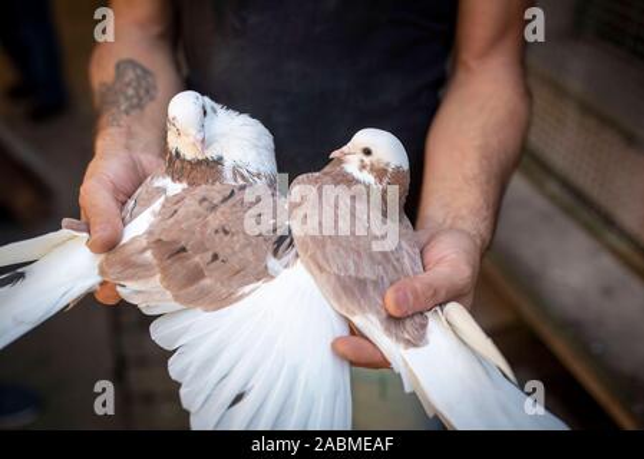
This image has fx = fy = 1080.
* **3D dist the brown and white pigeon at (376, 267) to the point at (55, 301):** 26.6 centimeters
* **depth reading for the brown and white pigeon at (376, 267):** 89.1 centimeters
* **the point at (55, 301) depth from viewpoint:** 88.9 centimeters
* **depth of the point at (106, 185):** 93.4 centimeters
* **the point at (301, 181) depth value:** 90.0 centimeters
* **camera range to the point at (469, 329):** 87.4 centimeters
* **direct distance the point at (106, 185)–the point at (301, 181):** 17.3 centimeters
